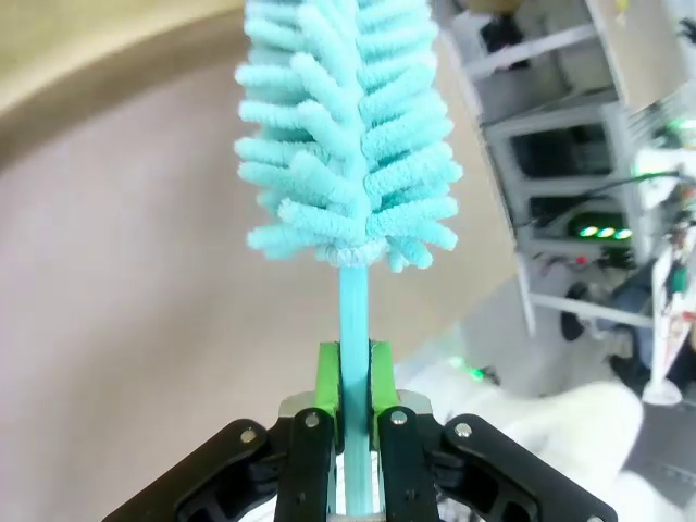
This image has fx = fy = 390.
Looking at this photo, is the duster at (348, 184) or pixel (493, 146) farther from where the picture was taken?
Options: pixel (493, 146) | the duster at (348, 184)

pixel (493, 146)

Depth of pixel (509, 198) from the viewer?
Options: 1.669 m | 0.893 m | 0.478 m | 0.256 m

1.669 m

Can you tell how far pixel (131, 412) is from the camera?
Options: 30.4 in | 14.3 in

14.3 in

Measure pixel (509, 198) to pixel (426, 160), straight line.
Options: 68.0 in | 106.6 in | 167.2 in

68.0 in

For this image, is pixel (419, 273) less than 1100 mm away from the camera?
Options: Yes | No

Yes

